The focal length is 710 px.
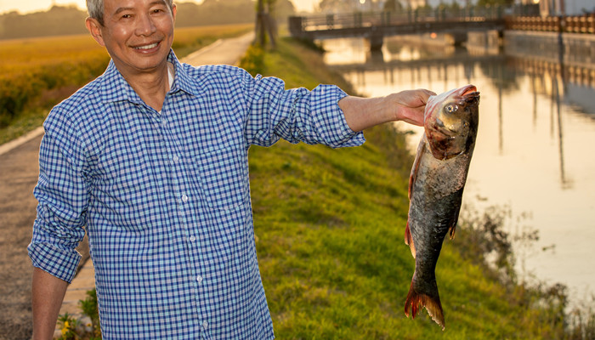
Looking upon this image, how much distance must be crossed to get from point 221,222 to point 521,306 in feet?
17.9

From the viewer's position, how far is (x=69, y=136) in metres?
2.27

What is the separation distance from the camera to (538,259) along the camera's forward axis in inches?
347

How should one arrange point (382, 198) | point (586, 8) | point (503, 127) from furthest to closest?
point (586, 8), point (503, 127), point (382, 198)

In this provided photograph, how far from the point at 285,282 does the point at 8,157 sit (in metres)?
7.27

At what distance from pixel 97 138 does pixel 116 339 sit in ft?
2.23

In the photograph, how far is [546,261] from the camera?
345 inches

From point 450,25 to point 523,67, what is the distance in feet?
45.1

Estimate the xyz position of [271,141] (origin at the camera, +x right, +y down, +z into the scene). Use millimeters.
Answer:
(-97, -106, 2641)

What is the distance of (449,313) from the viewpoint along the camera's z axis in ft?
20.5

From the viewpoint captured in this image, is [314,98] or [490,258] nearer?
[314,98]

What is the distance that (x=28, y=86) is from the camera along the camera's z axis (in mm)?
19203

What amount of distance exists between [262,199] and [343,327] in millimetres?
3229

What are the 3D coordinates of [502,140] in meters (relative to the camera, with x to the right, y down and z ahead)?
(4.67, -0.67, 16.11)

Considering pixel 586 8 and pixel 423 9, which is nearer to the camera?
pixel 586 8

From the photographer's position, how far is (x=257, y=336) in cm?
251

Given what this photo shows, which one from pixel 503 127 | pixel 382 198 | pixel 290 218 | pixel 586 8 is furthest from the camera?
pixel 586 8

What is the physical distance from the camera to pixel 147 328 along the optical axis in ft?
7.69

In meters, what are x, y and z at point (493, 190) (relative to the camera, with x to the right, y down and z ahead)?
(3.33, 0.35, 12.03)

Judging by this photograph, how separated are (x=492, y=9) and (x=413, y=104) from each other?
4960 cm

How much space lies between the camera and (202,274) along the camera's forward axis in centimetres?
233

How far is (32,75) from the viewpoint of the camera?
21547 millimetres

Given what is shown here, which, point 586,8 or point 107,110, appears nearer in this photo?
point 107,110
